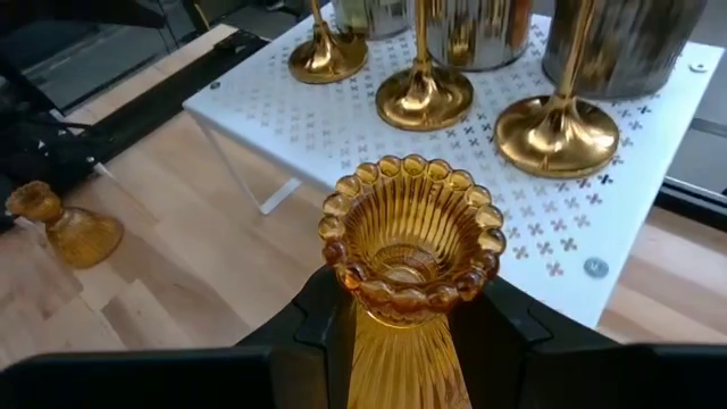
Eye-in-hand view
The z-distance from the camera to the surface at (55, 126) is 51.2 centimeters.
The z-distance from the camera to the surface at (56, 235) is 39.4 centimeters.
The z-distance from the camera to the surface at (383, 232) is 10.4 centimeters.
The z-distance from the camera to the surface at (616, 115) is 21.8 centimeters.
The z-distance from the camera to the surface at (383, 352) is 10.9 centimeters.
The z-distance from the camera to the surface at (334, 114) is 25.8 centimeters.
